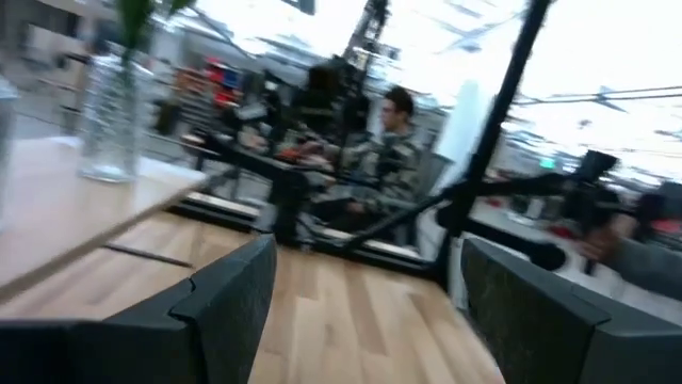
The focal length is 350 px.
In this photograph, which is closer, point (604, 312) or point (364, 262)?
point (604, 312)

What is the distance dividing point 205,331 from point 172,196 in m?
0.35

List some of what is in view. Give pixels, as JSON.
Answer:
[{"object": "person", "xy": [396, 133]}]

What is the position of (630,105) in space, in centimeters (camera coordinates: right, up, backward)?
(319.5, 99.8, -379.6)

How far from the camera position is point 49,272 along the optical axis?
7.74 inches

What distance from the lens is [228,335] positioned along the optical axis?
7.4 centimetres

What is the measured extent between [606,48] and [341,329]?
4.75 meters

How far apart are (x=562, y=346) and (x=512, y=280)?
0.02 m

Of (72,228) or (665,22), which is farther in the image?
(665,22)

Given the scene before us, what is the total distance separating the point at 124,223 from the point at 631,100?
497.4cm

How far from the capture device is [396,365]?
44.5 cm

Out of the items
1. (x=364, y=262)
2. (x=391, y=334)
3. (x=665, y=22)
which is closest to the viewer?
(x=391, y=334)

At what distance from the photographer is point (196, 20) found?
4339 mm

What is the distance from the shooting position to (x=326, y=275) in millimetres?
644

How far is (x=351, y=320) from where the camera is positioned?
0.52 m

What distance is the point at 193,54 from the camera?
4401 millimetres

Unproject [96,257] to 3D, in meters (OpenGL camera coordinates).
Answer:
(-0.346, -0.088, -0.479)

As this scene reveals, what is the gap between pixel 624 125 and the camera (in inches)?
151.26
